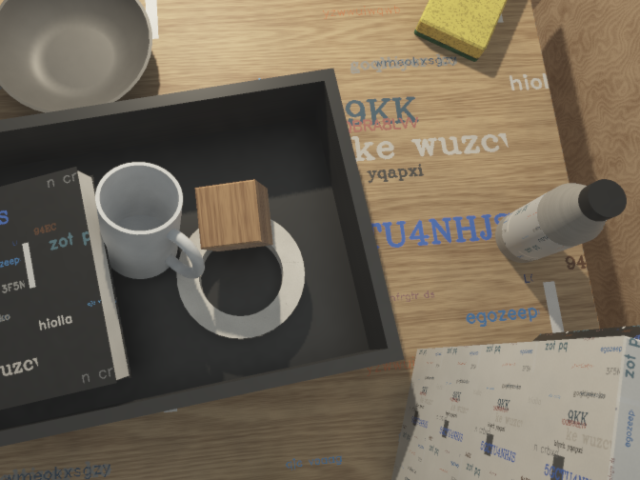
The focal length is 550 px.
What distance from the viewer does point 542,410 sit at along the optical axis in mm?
281

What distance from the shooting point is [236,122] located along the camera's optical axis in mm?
528

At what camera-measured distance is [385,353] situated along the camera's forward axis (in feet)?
1.45

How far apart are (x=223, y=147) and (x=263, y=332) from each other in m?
0.19

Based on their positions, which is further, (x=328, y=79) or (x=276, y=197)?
(x=276, y=197)

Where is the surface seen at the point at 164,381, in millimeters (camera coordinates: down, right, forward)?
(127, -140, 484)

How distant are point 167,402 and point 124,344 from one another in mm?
63

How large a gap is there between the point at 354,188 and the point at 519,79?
257 mm

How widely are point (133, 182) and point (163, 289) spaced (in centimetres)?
10.5

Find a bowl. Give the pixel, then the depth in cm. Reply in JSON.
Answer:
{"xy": [69, 50], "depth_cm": 53.9}

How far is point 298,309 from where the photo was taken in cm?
51.2

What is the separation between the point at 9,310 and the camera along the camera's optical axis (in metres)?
0.42

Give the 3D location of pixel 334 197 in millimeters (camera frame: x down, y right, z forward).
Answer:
(-42, 14, 537)

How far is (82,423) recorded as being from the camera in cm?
40.2

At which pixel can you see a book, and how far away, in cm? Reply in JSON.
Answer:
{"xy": [33, 291], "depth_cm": 41.7}

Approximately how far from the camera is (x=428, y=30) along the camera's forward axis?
576 mm

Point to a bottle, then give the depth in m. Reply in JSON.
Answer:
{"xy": [559, 220], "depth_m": 0.452}

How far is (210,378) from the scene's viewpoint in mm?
489
